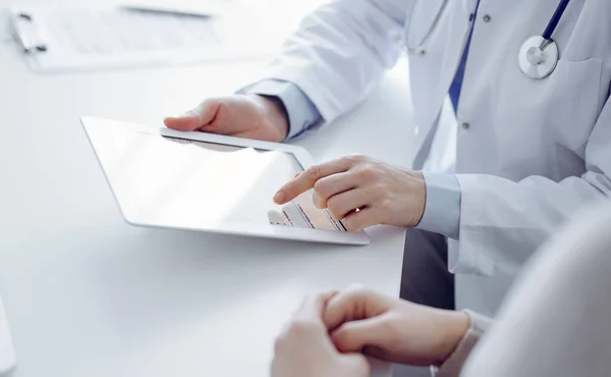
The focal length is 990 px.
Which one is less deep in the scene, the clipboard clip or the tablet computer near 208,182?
The nearer one is the tablet computer.
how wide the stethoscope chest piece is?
roughly 0.045m
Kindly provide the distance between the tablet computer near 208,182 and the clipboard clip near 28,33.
Somewhere around 0.398m.
